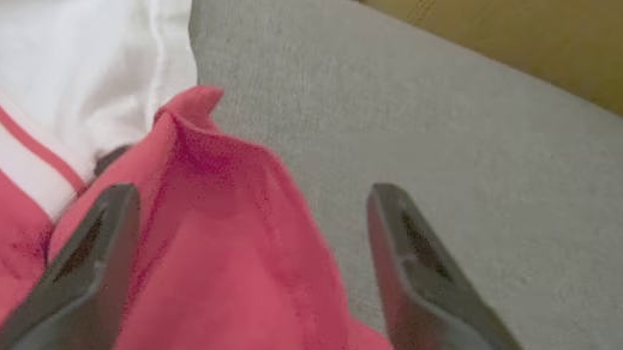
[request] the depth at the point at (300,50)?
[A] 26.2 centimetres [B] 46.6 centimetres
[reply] A
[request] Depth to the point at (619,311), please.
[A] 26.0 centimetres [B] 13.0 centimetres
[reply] A
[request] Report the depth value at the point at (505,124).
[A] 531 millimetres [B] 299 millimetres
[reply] B
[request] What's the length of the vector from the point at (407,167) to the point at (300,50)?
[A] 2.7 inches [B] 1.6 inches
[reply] A
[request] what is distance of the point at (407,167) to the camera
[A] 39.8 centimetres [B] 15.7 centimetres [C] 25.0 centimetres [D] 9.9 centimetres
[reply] C
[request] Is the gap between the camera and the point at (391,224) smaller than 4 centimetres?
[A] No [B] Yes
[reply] A
